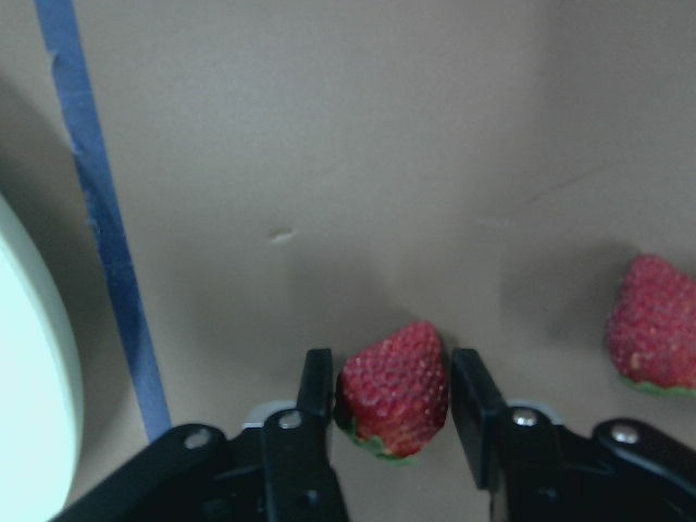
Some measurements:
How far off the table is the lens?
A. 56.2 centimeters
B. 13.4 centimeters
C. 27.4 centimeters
B
